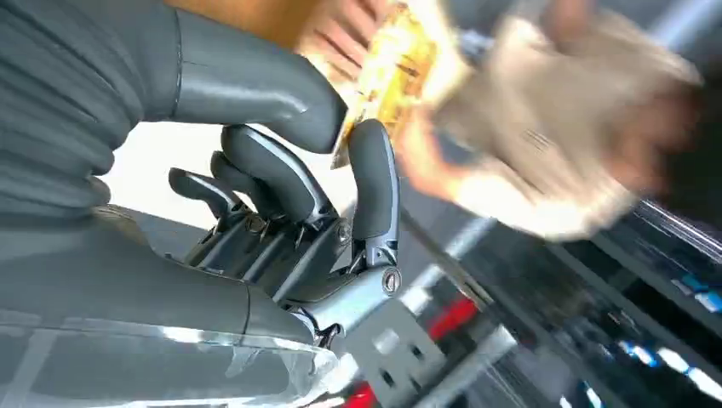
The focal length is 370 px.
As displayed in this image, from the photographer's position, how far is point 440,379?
889 millimetres

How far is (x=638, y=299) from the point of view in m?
2.960

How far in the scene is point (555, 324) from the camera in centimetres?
323.7

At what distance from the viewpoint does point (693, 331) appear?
2720 mm

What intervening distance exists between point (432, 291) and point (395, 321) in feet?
8.911

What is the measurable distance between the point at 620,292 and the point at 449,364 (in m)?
2.903

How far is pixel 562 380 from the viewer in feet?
10.079

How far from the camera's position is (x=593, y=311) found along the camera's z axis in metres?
3.114

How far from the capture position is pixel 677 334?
275.7cm

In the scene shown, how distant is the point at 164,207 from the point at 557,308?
3.583 m

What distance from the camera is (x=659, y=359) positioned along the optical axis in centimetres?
278.1

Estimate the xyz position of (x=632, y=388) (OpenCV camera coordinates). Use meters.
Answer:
(2.084, 1.401, 2.808)

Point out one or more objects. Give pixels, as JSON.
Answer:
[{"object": "card", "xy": [387, 64]}]

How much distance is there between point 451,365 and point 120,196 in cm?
80.3

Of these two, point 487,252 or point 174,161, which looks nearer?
point 174,161

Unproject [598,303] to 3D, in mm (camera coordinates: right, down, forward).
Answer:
(2018, 832, 3116)

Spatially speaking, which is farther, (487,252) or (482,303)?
(487,252)
